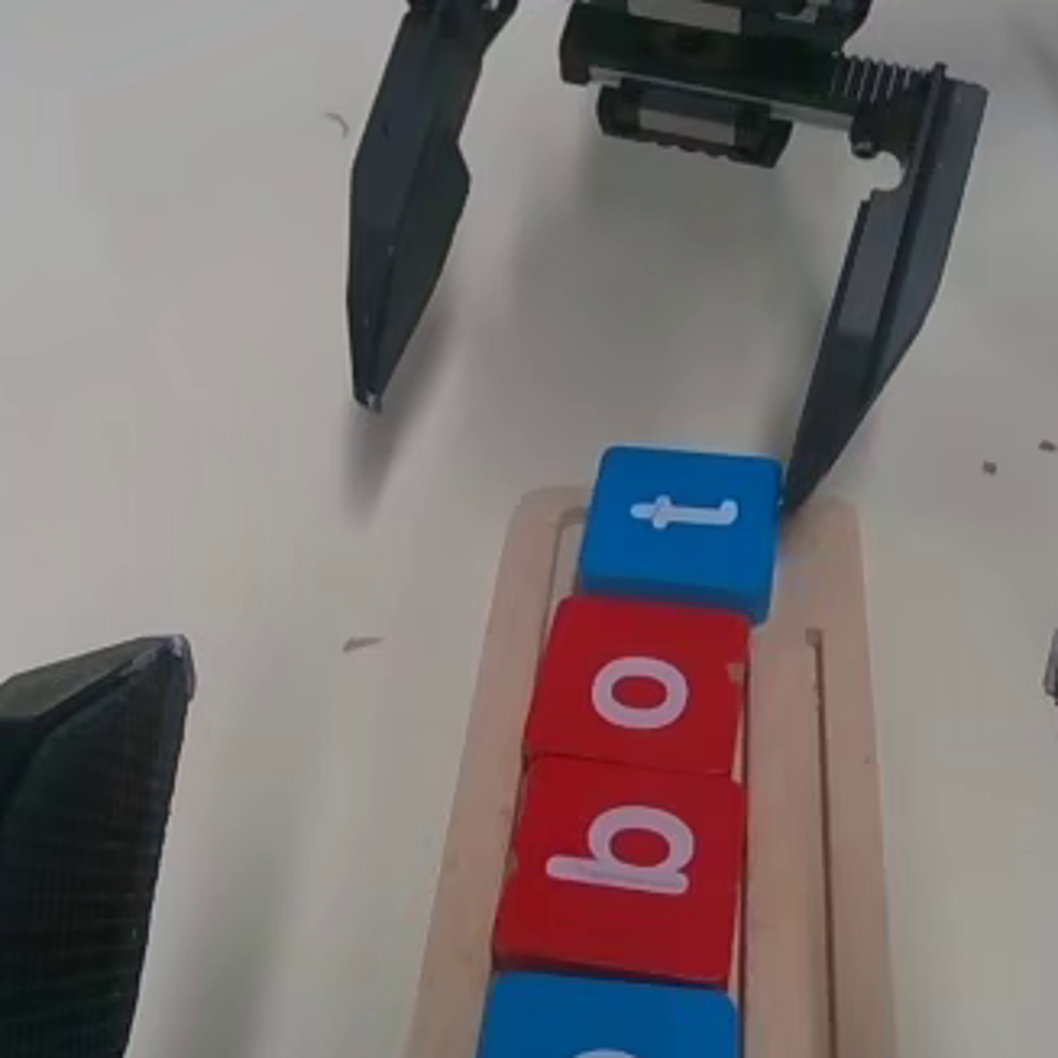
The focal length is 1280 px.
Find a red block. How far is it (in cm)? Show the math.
Position in the image: (626, 878)
Edges: (512, 859), (740, 886)
Size in pixels = √((740 − 512)² + (886 − 859)²) = 230 px
True size ≈ 3.0 cm
Distance from the camera = focal length × true size / size in pixels = 1280 × 3.0 / 230 = 16.7 cm
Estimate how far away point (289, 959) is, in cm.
17.6
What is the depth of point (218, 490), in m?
0.244
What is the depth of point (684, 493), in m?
0.210
